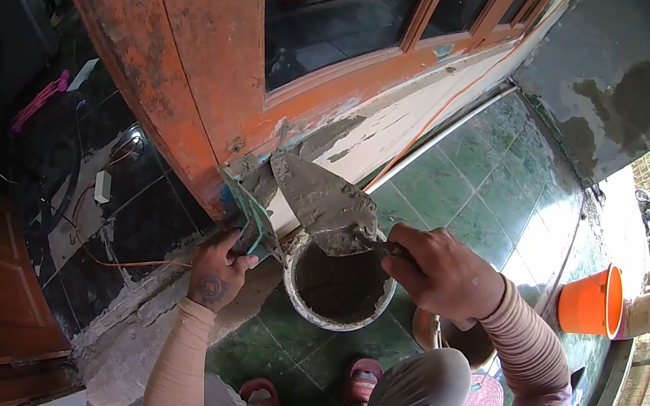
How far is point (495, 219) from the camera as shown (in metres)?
0.915

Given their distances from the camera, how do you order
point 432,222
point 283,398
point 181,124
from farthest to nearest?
point 432,222 → point 283,398 → point 181,124

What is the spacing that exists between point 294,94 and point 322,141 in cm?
11.3

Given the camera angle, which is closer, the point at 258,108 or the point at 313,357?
the point at 258,108

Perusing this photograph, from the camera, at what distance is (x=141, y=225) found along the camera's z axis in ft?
2.259

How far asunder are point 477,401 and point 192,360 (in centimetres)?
97.2

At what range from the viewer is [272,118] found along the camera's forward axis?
26.3cm

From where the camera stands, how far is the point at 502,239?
0.889 meters

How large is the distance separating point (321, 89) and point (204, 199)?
0.628 feet

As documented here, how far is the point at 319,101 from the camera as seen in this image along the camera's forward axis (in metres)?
0.299

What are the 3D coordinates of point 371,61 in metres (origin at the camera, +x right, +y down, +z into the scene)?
(0.060, -0.182, 0.296)

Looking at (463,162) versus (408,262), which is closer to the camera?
(408,262)

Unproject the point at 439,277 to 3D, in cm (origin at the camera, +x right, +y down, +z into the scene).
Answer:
(9.9, 6.3, 20.4)

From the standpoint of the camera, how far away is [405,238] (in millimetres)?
246

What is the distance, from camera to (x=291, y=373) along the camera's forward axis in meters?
0.618

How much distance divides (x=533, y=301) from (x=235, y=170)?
1.229 meters

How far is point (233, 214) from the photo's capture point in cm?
41.2

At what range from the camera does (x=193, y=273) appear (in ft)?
1.013

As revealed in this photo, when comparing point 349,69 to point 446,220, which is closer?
point 349,69

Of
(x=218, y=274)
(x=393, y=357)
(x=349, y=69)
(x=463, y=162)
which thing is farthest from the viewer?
(x=463, y=162)

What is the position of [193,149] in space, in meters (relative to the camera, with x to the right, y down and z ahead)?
(-0.118, -0.050, 0.213)

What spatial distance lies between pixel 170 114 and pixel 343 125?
10.29 inches

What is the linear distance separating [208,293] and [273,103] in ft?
0.799
